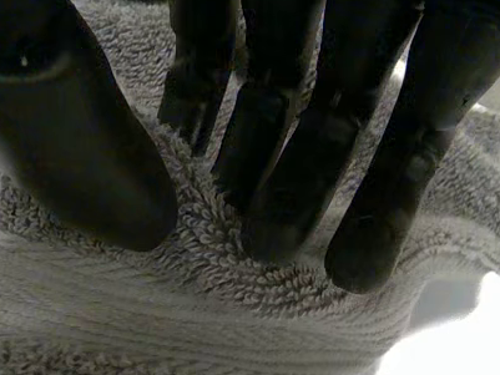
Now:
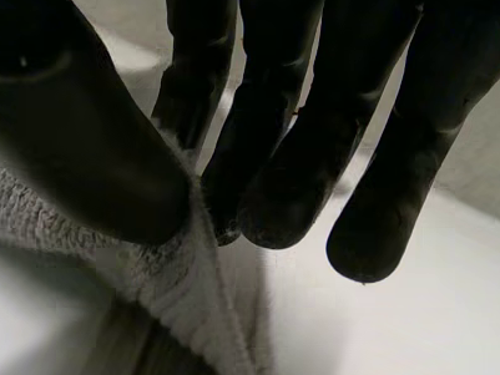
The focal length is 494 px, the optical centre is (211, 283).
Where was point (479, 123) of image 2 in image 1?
out of view
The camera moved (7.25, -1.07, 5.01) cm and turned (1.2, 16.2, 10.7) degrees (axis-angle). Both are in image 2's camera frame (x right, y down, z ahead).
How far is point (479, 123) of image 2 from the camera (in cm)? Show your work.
In image 1: out of view, so can't triangulate
Depth ≈ 56.5 cm
